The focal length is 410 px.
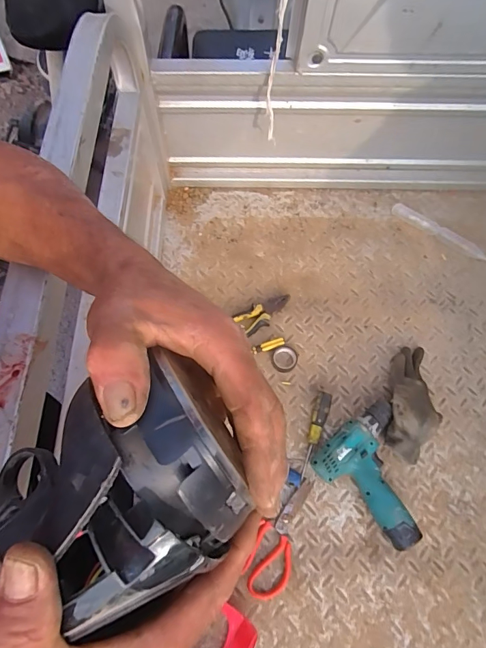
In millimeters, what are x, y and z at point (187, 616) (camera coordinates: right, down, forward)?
(-28, 141, 200)

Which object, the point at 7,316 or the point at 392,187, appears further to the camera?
the point at 392,187

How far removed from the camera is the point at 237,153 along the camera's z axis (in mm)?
916

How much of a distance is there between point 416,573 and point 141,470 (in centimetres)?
68.4

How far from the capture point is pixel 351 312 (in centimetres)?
86.0

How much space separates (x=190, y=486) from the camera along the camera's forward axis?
174mm

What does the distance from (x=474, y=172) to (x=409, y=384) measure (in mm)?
587

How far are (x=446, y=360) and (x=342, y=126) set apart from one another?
1.731ft

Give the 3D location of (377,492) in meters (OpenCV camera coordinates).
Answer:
(0.217, 0.272, 0.680)

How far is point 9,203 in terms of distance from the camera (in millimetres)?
291

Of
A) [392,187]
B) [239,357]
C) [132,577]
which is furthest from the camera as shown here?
[392,187]

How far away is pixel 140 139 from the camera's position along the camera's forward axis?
2.516ft

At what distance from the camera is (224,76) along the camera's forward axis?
0.714 metres

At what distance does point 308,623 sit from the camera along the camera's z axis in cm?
64.6

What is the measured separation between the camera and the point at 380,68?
2.342 feet

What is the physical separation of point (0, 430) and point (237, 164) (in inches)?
31.47

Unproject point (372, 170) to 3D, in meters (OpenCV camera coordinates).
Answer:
(0.302, -0.365, 0.960)

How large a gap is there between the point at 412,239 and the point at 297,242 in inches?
10.42

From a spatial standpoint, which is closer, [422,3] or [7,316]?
[7,316]

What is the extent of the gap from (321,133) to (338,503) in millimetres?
736

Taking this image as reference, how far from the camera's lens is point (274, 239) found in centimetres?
92.8

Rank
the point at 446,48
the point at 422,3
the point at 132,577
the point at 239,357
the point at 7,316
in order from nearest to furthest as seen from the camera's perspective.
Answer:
the point at 132,577, the point at 239,357, the point at 7,316, the point at 422,3, the point at 446,48

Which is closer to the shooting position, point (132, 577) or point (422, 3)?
point (132, 577)
